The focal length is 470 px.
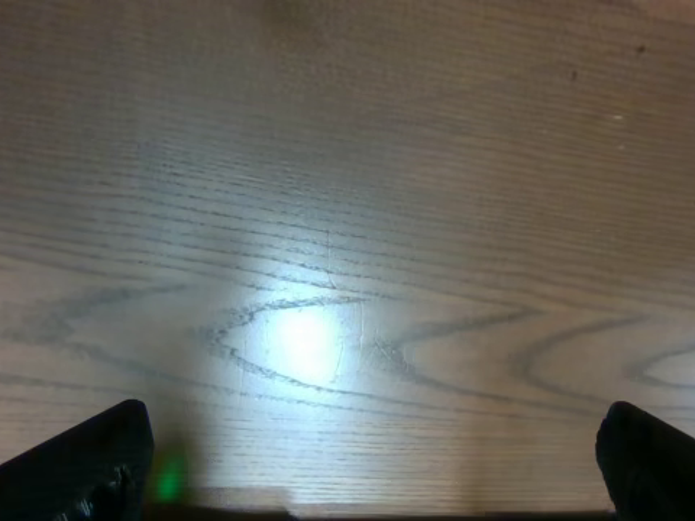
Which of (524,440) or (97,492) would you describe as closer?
(97,492)

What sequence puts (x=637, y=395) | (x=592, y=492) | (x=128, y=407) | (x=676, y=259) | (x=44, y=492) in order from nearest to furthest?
(x=44, y=492)
(x=128, y=407)
(x=676, y=259)
(x=637, y=395)
(x=592, y=492)

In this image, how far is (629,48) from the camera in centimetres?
24.3

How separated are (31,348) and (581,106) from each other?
0.341 meters

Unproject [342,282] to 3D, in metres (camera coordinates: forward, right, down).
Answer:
(0.283, -0.003, 0.013)

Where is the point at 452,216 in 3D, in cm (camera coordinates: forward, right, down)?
(27.3, 6.2, -2.6)

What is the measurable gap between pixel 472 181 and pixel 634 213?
0.112 meters

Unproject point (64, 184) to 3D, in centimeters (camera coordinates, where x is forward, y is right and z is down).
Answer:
(24.2, -14.1, -3.8)

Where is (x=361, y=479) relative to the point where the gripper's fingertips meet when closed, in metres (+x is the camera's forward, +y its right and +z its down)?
(0.259, 0.007, 0.132)

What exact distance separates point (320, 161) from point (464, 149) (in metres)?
0.079

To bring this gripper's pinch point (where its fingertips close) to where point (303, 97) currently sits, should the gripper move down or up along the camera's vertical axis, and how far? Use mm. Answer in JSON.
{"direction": "up", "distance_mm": 115}

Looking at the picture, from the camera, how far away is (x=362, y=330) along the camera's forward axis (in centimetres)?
29.9

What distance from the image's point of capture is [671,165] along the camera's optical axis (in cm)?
27.5

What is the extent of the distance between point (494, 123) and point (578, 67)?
5.3 centimetres

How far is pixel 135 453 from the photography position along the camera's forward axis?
0.093 m

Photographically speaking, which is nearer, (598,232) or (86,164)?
(86,164)

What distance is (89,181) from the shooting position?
243mm

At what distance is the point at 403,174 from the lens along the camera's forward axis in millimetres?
259

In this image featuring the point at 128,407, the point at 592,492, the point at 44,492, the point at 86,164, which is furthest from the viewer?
the point at 592,492

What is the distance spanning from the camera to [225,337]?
0.290m

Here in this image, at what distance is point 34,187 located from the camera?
24.1 cm

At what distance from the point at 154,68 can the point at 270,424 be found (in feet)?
0.747

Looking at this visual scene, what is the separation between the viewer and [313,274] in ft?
0.914

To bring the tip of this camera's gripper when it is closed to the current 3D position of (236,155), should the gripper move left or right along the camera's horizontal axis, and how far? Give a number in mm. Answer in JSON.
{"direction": "left", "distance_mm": 61}

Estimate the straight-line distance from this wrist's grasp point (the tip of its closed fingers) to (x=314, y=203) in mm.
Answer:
179

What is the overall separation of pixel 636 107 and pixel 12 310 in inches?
14.46

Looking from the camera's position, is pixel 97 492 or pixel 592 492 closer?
pixel 97 492
